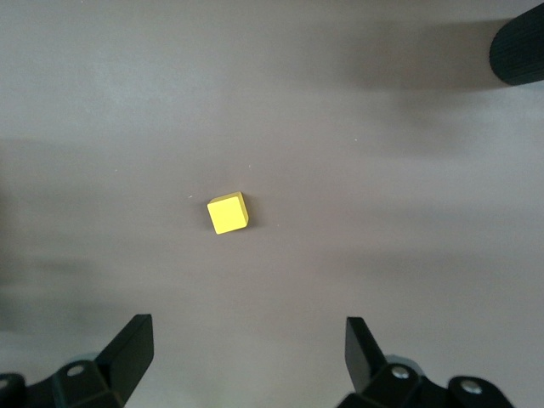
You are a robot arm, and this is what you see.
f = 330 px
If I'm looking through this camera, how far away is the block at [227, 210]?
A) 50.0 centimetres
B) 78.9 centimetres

A)

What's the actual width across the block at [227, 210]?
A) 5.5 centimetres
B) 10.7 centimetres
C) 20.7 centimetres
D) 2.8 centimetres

A)

